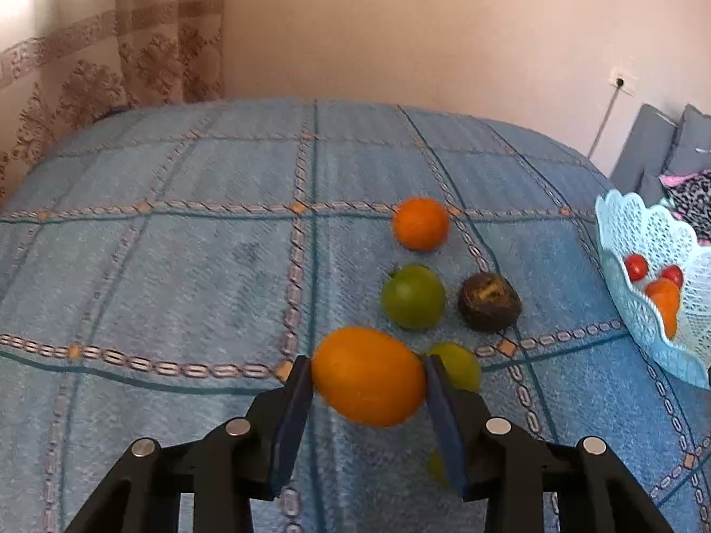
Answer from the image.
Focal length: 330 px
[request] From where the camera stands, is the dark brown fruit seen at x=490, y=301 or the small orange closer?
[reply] The dark brown fruit
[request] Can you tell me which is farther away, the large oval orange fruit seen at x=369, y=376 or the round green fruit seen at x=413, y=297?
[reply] The round green fruit
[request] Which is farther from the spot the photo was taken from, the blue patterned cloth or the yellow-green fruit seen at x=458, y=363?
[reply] The blue patterned cloth
